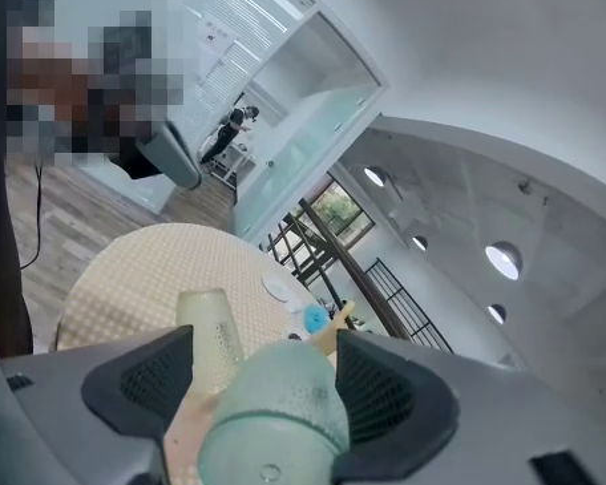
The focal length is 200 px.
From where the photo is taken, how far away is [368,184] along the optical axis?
212.64 inches

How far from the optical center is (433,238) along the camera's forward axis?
19.870 ft

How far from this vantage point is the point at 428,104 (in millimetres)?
1432

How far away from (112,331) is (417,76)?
282.2 centimetres

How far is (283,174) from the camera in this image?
2.151 m

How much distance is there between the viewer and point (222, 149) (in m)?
3.463

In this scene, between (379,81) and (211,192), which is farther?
(211,192)

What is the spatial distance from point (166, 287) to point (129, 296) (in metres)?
0.101

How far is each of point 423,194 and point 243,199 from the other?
487.3 centimetres

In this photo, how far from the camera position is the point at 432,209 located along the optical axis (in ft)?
17.231

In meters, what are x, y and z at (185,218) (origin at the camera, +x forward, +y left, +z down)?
(1.991, 1.313, -0.266)

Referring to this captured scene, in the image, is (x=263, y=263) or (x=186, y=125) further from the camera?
(x=186, y=125)

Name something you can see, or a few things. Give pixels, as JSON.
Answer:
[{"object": "pale green translucent cup", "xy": [270, 437]}]

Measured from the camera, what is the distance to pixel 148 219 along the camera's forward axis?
1483mm

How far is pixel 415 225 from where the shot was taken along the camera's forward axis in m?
5.856

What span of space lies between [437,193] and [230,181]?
16.415ft

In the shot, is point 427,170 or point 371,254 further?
point 371,254

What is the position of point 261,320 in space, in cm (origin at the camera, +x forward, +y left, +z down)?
(60.4, 12.7, 25.1)
